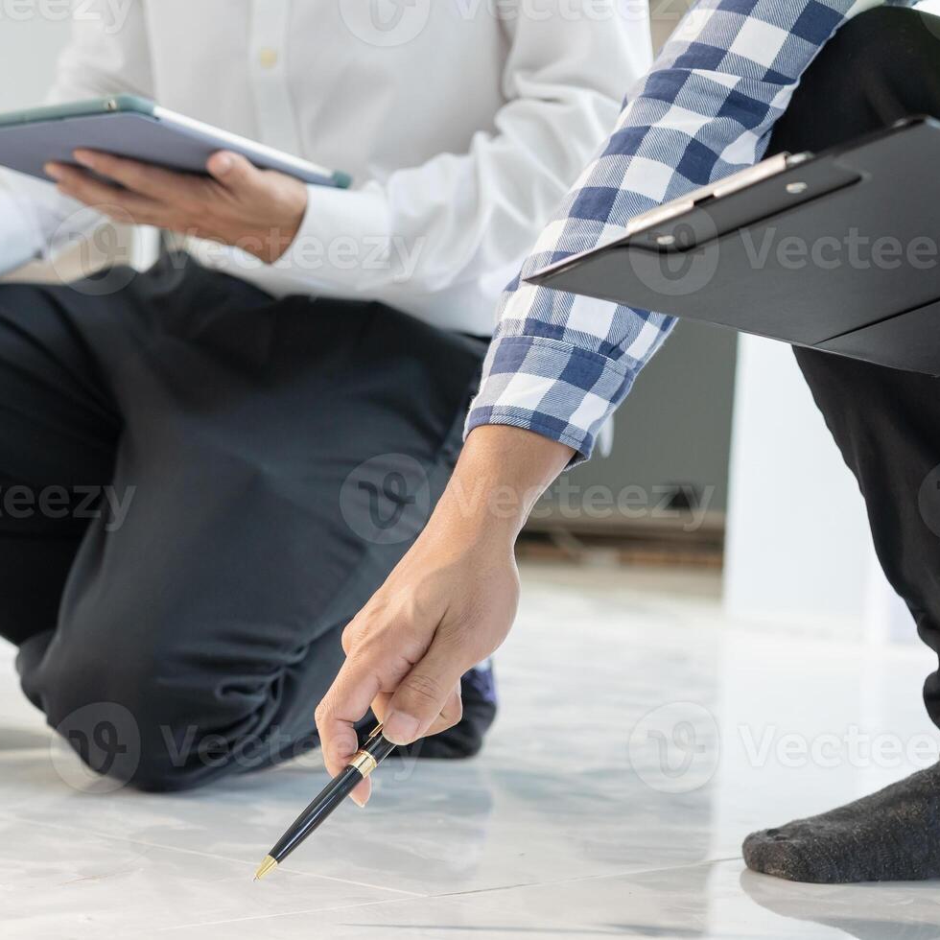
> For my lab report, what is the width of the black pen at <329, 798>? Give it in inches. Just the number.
0.4
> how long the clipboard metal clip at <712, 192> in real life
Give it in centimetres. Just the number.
10.0
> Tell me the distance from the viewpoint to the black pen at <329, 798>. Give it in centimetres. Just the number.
137.0
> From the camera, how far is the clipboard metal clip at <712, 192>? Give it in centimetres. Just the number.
121.2
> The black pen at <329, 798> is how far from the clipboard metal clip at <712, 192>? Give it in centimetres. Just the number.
40.6
